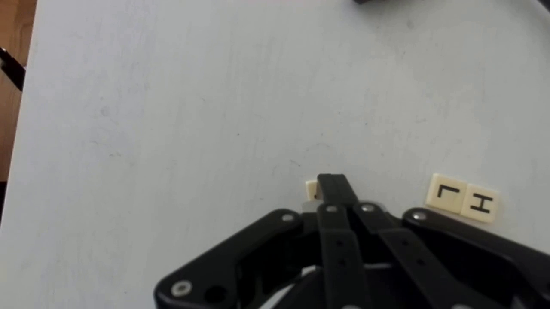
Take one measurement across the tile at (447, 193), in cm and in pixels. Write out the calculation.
Real size: about 2.0 cm
Edges: (428, 188), (463, 198)
Apparent size = sqrt((463 - 428)^2 + (198 - 188)^2) = 36 px
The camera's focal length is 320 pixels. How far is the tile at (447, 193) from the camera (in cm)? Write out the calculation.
Distance from the camera = focal length * real size / apparent size = 320 * 2.0 / 36 = 17.8 cm
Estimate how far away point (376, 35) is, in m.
0.181
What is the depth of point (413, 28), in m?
0.181
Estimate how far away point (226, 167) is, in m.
0.178
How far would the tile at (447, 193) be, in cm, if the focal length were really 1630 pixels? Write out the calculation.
Distance from the camera = focal length * real size / apparent size = 1630 * 2.0 / 36 = 90.6 cm
